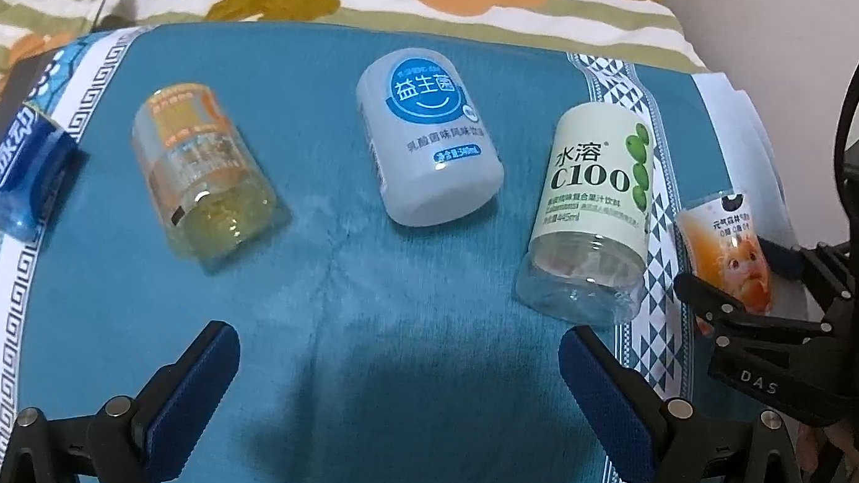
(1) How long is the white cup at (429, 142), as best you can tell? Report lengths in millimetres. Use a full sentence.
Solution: A ruler laid along the white cup at (429, 142) would read about 90mm.
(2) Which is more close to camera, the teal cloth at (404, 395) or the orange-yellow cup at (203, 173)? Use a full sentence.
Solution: Of the teal cloth at (404, 395) and the orange-yellow cup at (203, 173), the camera is closer to the orange-yellow cup.
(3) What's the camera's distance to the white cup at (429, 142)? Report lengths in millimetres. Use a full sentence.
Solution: The estimated depth of the white cup at (429, 142) from the camera is 160mm.
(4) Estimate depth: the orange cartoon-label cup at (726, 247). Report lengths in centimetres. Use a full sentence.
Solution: From the lens, the orange cartoon-label cup at (726, 247) is about 16.3cm away.
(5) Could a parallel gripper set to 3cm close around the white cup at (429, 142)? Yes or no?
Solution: No.
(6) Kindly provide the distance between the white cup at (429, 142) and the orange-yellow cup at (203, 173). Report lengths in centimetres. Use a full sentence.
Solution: The white cup at (429, 142) and the orange-yellow cup at (203, 173) sit about 10.0cm from each other.
